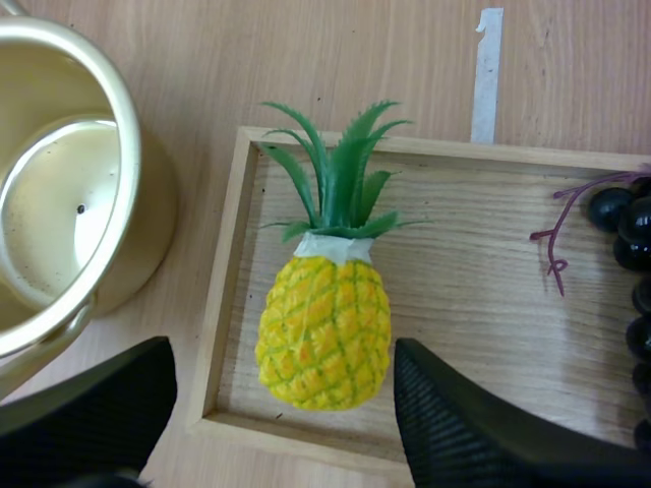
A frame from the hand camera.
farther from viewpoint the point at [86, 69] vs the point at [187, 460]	the point at [187, 460]
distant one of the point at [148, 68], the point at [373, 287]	the point at [148, 68]
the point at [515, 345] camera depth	189 mm
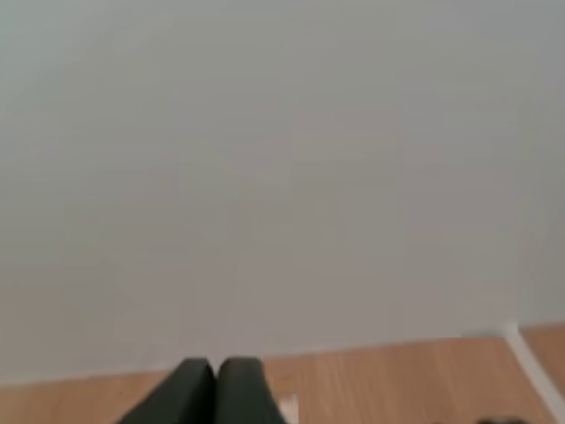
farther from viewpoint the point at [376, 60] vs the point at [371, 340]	the point at [371, 340]
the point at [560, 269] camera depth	480 mm
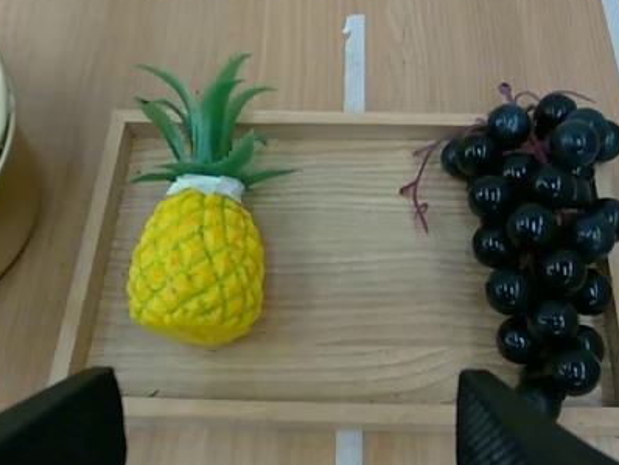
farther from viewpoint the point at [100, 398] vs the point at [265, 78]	the point at [265, 78]
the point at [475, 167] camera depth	282 mm
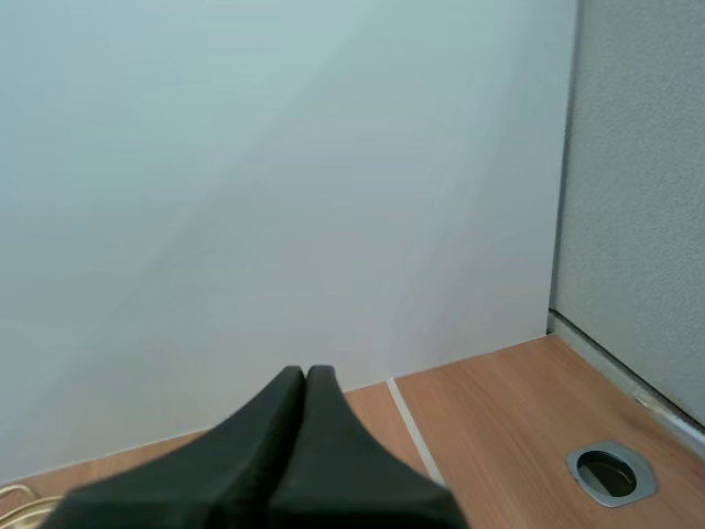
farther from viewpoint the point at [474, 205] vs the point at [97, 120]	the point at [474, 205]
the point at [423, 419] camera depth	549 mm
